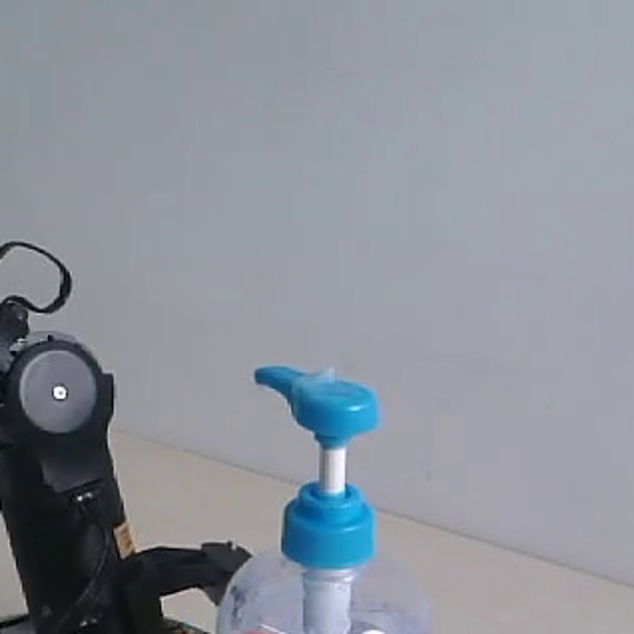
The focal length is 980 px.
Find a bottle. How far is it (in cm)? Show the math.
Position in the image: (345, 609)
Opposite edges: (231, 578), (414, 583)
Size in pixels = √((414 - 231)² + (583 - 578)²) = 183 px
True size ≈ 7.7 cm
Distance from the camera = focal length · true size / size in pixels = 980 · 7.7 / 183 = 41.2 cm
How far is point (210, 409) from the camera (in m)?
0.938
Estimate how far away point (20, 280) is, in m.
1.034
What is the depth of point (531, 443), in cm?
75.5
